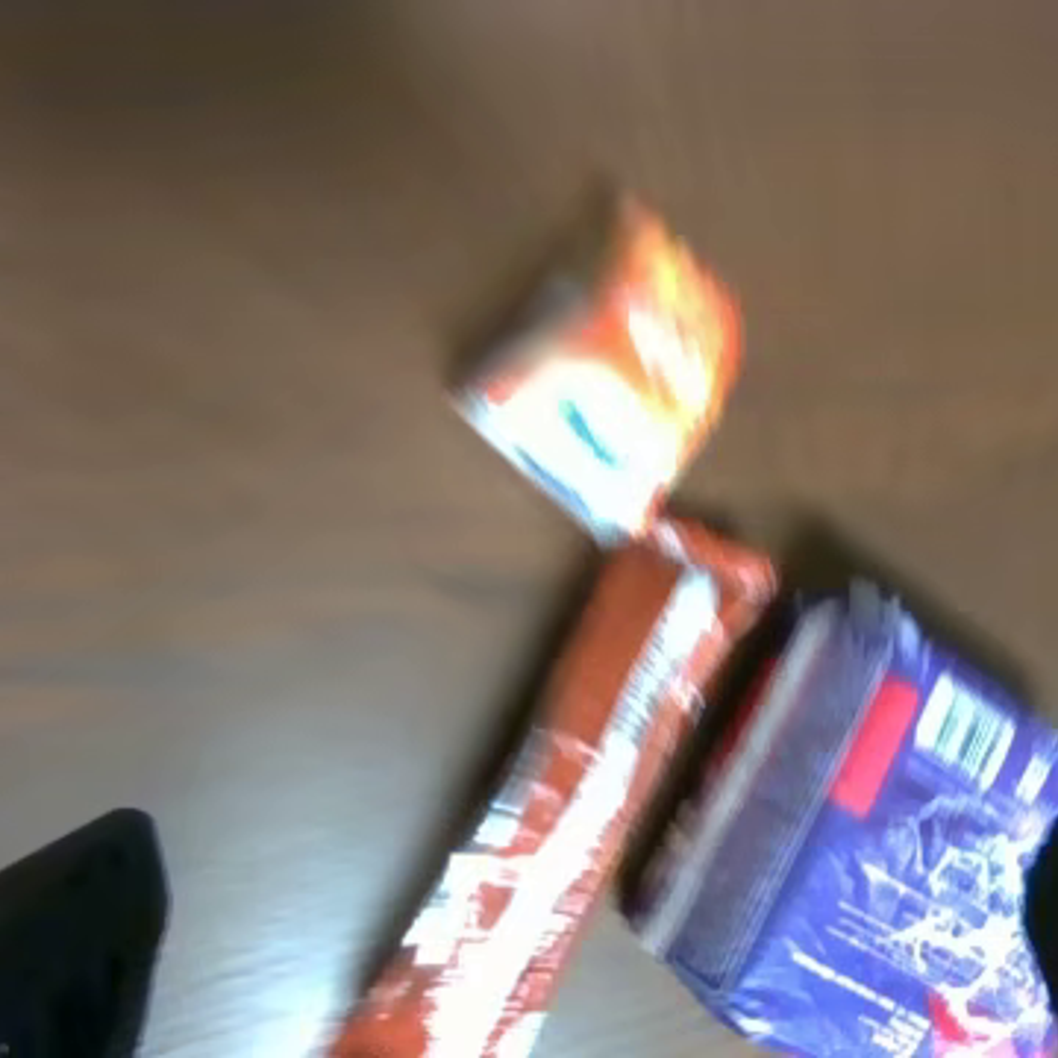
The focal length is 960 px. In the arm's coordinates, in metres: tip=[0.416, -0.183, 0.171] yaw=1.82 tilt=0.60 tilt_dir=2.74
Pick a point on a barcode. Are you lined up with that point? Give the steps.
Barcode: pixel (965, 730)
Spot straight below the gripper: (332, 660)
Error right in the picture ≈ 0.165 m
Error up in the picture ≈ -0.018 m
Picture right, in the arm's axes = (cos(yaw), sin(yaw)) = (cos(1.82), sin(1.82)) = (-0.247, 0.969)
Picture up, in the arm's axes = (-sin(yaw), cos(yaw)) = (-0.969, -0.247)
Move = error right * picture right + error up * picture up = 0.165 * (-0.247, 0.969) + (-0.018) * (-0.969, -0.247) = (-0.023, 0.164) m
Target = tip + move = (0.416, -0.183) + (-0.023, 0.164) = (0.393, -0.019) m
Distance to move = sqrt((-0.023)^2 + 0.164^2) = 0.166 m
Lined up (within 0.02 m)? 0.166 >= 0.02, so no
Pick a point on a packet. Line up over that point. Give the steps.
Packet: pixel (592, 398)
Spot straight below the gripper: (332, 660)
Error right in the picture ≈ 0.058 m
Error up in the picture ≈ 0.069 m
Picture right, in the arm's axes = (cos(yaw), sin(yaw)) = (cos(1.82), sin(1.82)) = (-0.247, 0.969)
Picture up, in the arm's axes = (-sin(yaw), cos(yaw)) = (-0.969, -0.247)
Move = error right * picture right + error up * picture up = 0.058 * (-0.247, 0.969) + 0.069 * (-0.969, -0.247) = (-0.081, 0.039) m
Target = tip + move = (0.416, -0.183) + (-0.081, 0.039) = (0.335, -0.144) m
Distance to move = sqrt((-0.081)^2 + 0.039^2) = 0.090 m
Lined up before the move (within 0.02 m)? 0.090 >= 0.02, so no
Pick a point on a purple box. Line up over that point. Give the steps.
Purple box: pixel (833, 886)
Spot straight below the gripper: (332, 660)
Error right in the picture ≈ 0.122 m
Error up in the picture ≈ -0.058 m
Picture right, in the arm's axes = (cos(yaw), sin(yaw)) = (cos(1.82), sin(1.82)) = (-0.247, 0.969)
Picture up, in the arm's axes = (-sin(yaw), cos(yaw)) = (-0.969, -0.247)
Move = error right * picture right + error up * picture up = 0.122 * (-0.247, 0.969) + (-0.058) * (-0.969, -0.247) = (0.026, 0.133) m
Target = tip + move = (0.416, -0.183) + (0.026, 0.133) = (0.442, -0.050) m
Distance to move = sqrt(0.026^2 + 0.133^2) = 0.136 m
Lined up before the move (within 0.02 m)? 0.136 >= 0.02, so no
